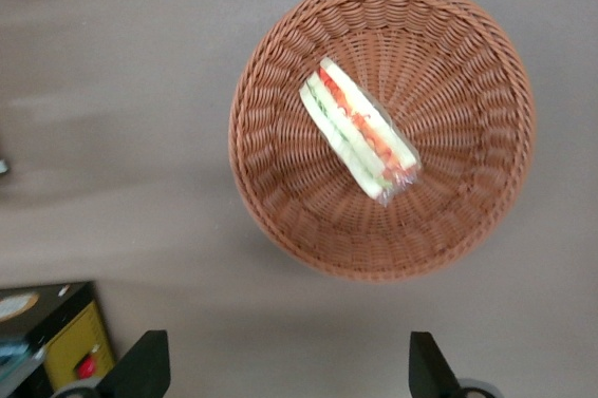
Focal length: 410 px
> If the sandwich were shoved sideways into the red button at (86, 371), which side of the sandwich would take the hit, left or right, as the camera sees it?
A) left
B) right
A)
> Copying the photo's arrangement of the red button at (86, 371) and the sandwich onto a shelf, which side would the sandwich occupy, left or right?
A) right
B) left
A)
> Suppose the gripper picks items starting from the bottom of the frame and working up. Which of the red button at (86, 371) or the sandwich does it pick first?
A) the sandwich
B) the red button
B)
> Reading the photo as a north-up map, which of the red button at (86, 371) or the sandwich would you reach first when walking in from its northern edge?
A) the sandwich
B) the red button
A)
